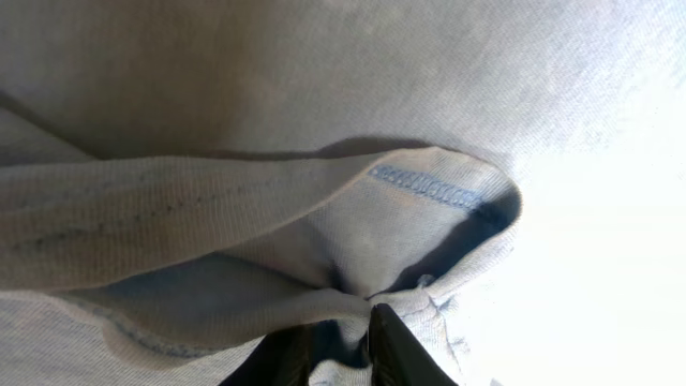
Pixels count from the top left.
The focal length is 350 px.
The 3D distance between pixel (347, 206) and pixel (611, 216) comes to four inches.
From the viewpoint of this photo, pixel (401, 324) is three inches away.
In this photo, of pixel (654, 290) and pixel (347, 206), the one closer to the camera is pixel (347, 206).
